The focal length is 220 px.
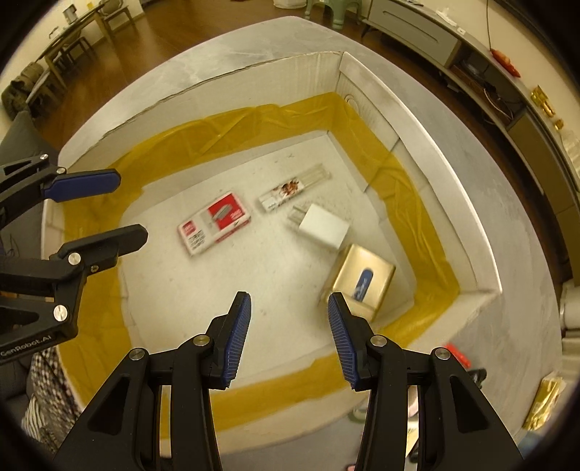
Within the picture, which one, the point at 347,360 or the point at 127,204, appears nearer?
the point at 347,360

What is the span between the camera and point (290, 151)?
9.40 inches

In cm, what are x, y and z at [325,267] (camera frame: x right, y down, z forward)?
(3.4, 2.7, 21.5)

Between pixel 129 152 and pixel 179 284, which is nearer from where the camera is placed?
pixel 129 152

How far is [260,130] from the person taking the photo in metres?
0.209

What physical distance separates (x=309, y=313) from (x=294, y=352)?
4.3cm

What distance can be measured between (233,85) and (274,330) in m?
0.226

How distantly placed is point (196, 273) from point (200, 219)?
0.189 ft

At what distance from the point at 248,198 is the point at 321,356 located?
17.7cm

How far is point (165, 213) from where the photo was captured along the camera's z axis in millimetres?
228

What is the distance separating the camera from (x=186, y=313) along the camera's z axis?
0.209 meters

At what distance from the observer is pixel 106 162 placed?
0.488 feet

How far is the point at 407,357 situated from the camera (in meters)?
0.066

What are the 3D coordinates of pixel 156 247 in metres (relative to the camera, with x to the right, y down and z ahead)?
(-0.154, 0.008, 0.223)

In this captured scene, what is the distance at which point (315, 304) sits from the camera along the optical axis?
0.208m

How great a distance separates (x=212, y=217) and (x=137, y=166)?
0.098m

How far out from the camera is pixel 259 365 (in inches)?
7.73

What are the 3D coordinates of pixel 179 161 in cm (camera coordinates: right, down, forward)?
(-11.3, -8.1, 19.8)

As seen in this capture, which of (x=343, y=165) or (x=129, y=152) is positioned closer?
(x=129, y=152)

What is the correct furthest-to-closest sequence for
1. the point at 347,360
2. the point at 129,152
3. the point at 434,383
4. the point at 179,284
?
1. the point at 179,284
2. the point at 129,152
3. the point at 347,360
4. the point at 434,383

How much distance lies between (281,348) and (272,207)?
0.142 meters

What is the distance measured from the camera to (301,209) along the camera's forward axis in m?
0.225

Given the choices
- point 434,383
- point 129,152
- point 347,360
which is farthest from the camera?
point 129,152
